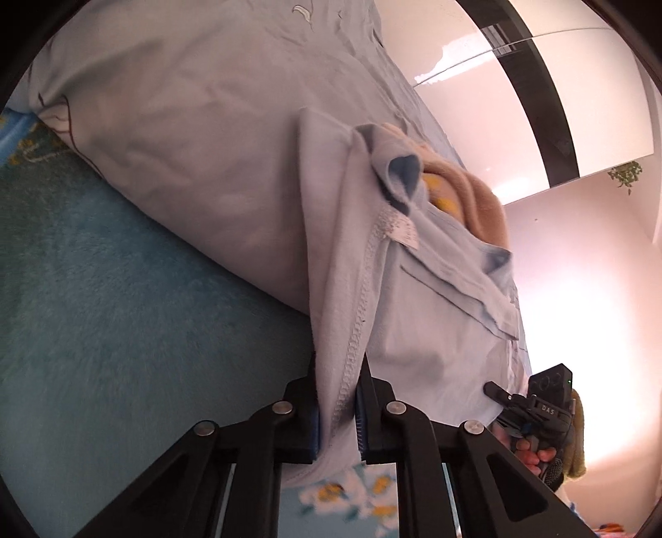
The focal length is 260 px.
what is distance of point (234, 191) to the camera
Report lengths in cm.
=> Somewhere near 11.7 centimetres.
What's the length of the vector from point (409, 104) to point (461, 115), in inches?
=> roughly 35.6 inches
